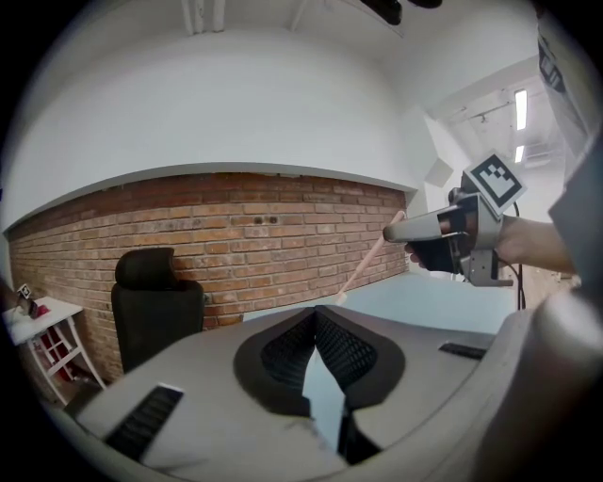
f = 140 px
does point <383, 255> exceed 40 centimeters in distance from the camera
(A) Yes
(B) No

A

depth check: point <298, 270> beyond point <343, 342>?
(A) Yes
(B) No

A

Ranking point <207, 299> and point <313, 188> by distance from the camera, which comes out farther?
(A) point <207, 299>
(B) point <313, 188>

B

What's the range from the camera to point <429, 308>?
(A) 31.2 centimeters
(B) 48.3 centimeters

B

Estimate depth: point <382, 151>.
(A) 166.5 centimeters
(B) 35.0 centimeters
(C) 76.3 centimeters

C

